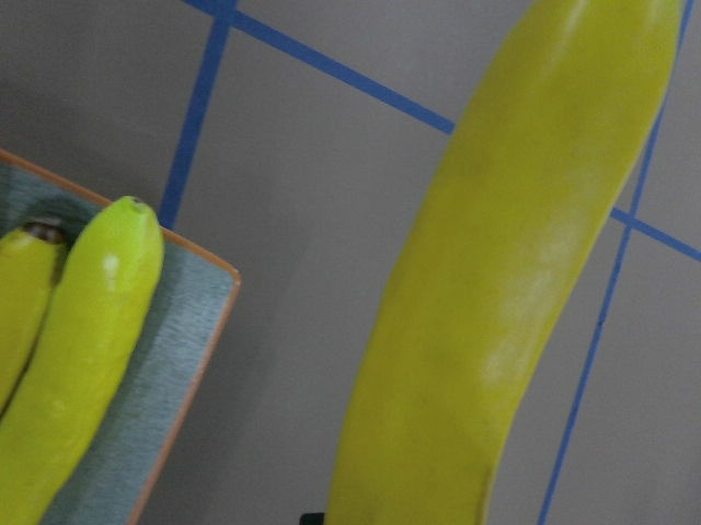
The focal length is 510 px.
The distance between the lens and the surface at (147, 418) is 246 millimeters.
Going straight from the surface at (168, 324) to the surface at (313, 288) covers 111 millimeters.
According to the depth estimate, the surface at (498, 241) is 106 millimeters from the camera.
